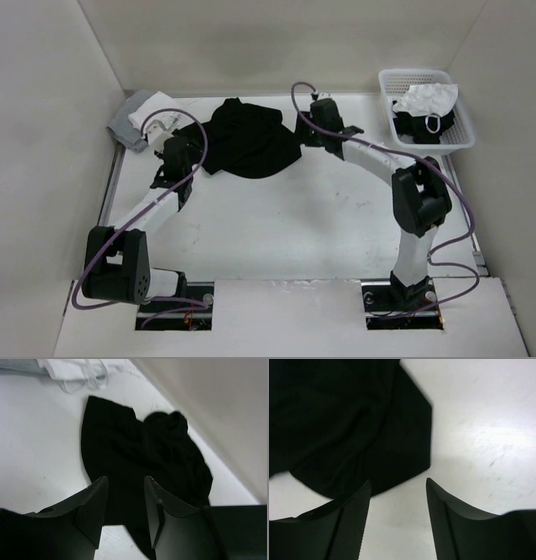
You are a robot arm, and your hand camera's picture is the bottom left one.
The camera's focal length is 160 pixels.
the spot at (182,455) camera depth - 15.2 in
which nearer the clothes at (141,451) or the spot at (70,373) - the spot at (70,373)
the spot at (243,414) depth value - 16.5 in
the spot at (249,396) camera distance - 15.0 in
